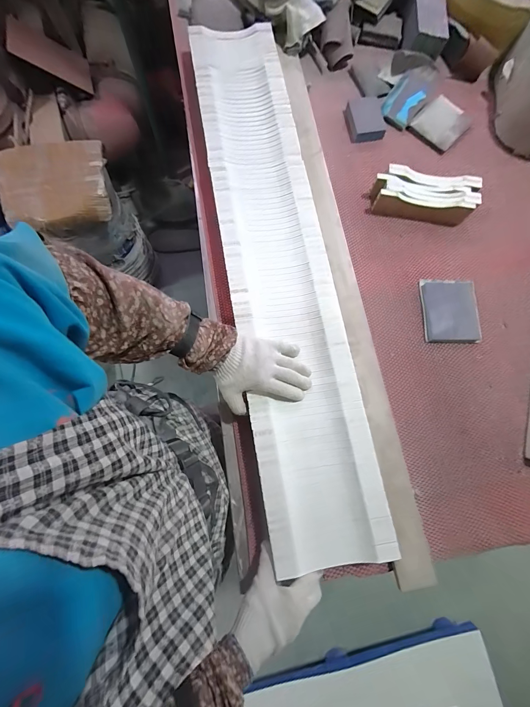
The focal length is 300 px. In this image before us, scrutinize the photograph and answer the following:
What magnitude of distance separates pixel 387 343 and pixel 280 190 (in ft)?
1.220

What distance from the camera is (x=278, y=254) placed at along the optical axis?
22.35 inches

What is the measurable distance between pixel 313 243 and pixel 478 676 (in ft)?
4.606

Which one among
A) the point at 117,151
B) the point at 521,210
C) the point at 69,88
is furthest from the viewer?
the point at 117,151

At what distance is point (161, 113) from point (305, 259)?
1139mm

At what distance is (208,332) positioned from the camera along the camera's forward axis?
1.457 feet

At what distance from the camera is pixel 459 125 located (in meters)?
0.668

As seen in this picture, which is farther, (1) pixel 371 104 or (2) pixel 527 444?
(1) pixel 371 104

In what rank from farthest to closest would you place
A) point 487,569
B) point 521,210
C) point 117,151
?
point 487,569
point 117,151
point 521,210

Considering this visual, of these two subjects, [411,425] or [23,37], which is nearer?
[411,425]

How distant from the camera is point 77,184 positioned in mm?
840

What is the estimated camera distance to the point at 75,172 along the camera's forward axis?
852 mm

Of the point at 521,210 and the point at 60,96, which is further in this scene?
the point at 60,96

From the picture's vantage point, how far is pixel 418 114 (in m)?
0.673

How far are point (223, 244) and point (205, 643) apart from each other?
546 mm

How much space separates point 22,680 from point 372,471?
1.484 ft

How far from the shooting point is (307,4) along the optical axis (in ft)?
2.170

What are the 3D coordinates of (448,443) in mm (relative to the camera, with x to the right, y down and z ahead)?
(339, 166, 548)

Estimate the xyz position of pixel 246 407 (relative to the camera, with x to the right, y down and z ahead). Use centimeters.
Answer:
(-3.2, 9.3, 50.8)

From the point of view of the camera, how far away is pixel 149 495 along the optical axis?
0.279m

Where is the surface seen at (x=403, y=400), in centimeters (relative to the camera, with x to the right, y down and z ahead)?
(26.7, 9.0, 57.2)

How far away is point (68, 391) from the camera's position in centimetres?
22.1

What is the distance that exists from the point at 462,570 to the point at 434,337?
172.7 centimetres
